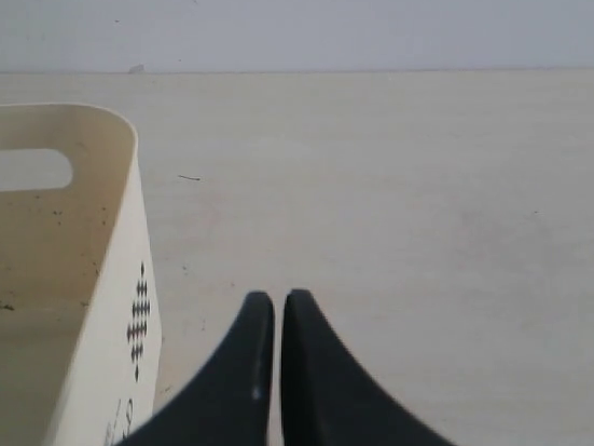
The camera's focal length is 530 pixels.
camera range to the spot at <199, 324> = 33 cm
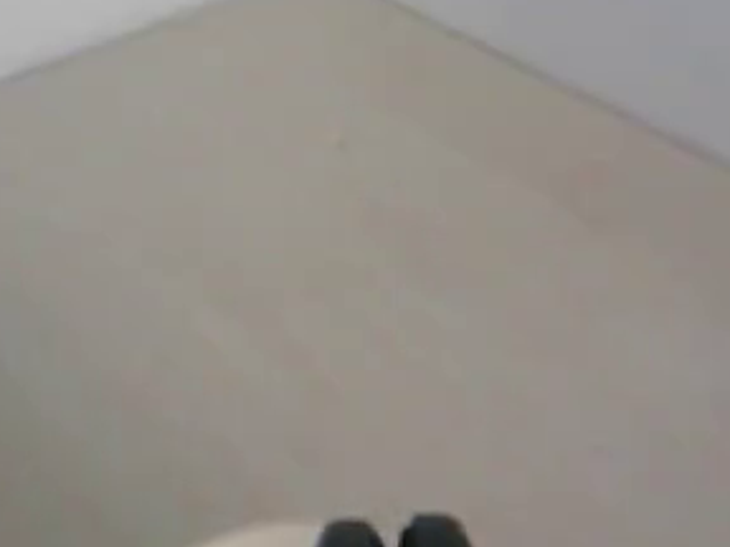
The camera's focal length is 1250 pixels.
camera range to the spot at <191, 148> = 83 cm
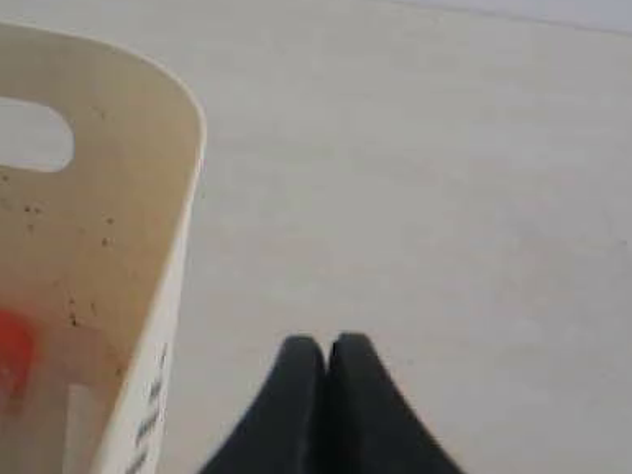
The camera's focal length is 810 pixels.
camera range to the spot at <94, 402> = 30 cm
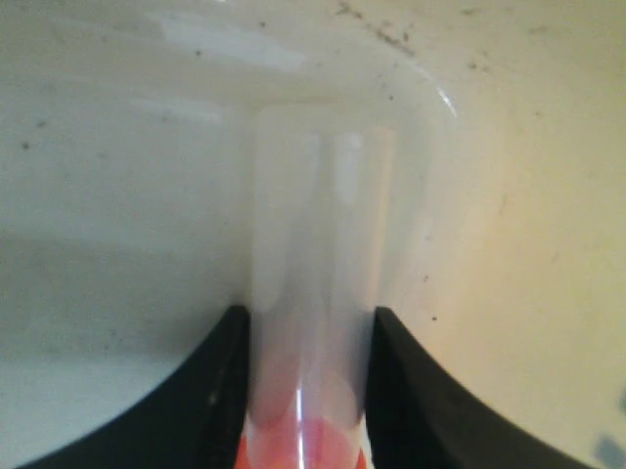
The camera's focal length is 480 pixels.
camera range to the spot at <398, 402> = 8 cm
